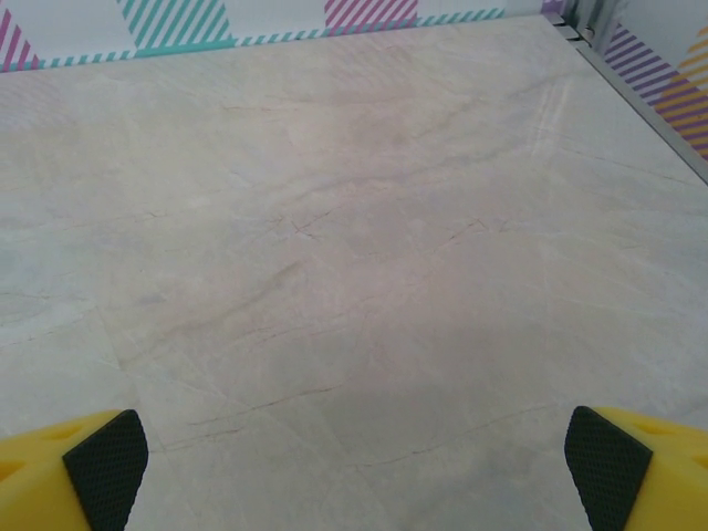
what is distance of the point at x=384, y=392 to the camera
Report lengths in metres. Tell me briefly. Depth: 0.183 m.
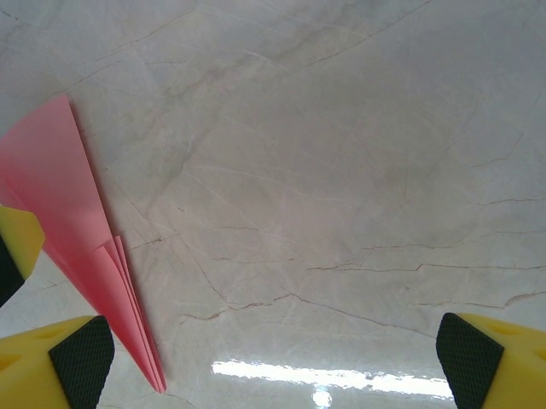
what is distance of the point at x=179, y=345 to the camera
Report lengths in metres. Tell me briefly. Depth: 0.192 m.
